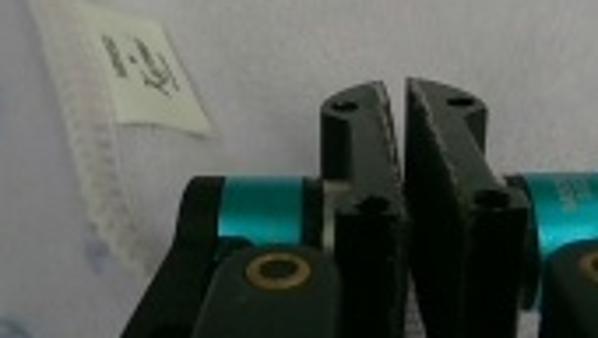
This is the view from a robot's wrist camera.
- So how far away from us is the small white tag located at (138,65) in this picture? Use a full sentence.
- Looking through the camera, the small white tag located at (138,65) is about 5.4 in away.
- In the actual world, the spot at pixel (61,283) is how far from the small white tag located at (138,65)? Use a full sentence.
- The actual distance between the spot at pixel (61,283) and the small white tag located at (138,65) is close to 1.7 in.
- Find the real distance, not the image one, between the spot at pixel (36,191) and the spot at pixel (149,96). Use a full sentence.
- Going straight from the spot at pixel (36,191) to the spot at pixel (149,96) covers 1.0 in.
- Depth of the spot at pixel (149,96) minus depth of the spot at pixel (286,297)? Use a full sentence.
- Seen from the camera, the spot at pixel (149,96) lies further off than the spot at pixel (286,297) by about 2.5 in.
